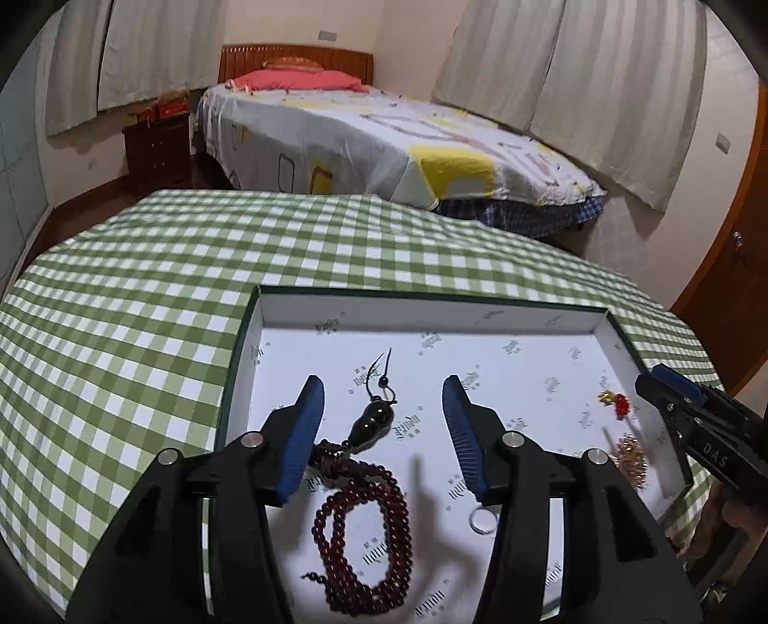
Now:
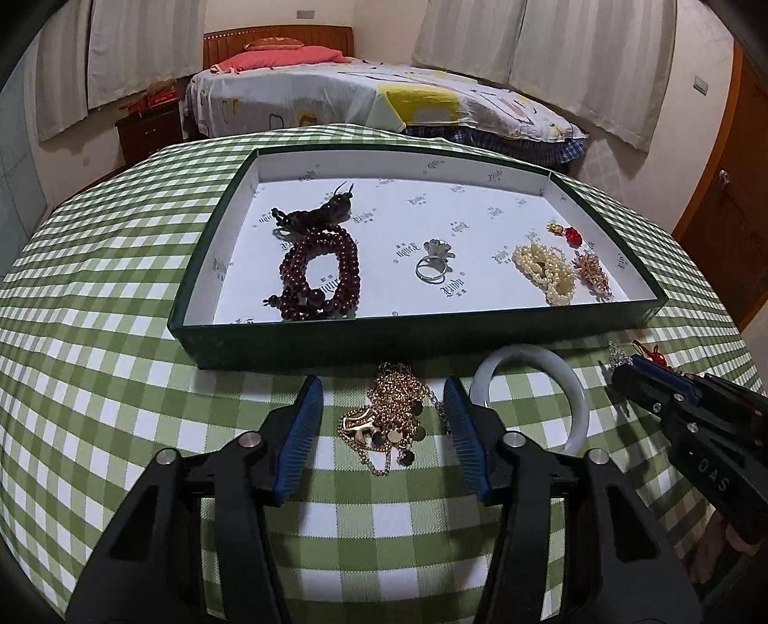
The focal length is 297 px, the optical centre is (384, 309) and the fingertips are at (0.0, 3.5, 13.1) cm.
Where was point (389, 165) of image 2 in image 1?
[434, 316]
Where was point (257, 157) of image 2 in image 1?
[259, 296]
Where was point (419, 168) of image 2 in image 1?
[471, 319]
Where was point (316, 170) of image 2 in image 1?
[340, 319]
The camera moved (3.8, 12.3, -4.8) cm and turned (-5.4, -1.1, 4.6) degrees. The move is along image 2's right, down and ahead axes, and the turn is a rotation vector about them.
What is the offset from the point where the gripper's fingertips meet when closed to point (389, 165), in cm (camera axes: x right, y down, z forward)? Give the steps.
Same point in image 1: (434, 316)
Lens distortion: too large to triangulate
Depth ≈ 26.7 cm
Right of the camera ≈ 0.5 cm
Down from the camera ≈ -14.1 cm
From the fingertips = (right, down, depth) - fingertips = (0.5, -14.1, 26.7) - (0.0, 3.5, 13.1) = (0.5, -17.6, 13.6) cm
Between the fingers? no
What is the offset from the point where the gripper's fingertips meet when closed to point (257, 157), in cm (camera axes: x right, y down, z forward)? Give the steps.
Same point in image 1: (259, 296)
Lens distortion: too large to triangulate
Depth ≈ 23.2 cm
Right of the camera ≈ -11.9 cm
Down from the camera ≈ -14.3 cm
From the fingertips = (right, down, depth) - fingertips = (-11.9, -14.3, 23.2) - (0.0, 3.5, 13.1) = (-11.9, -17.8, 10.1) cm
Between the fingers? no
